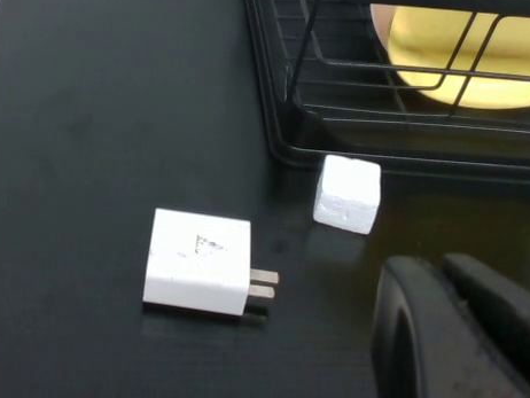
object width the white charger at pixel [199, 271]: 0.070 m.
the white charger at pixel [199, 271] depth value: 0.356 m.
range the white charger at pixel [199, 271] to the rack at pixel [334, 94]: 0.224 m.
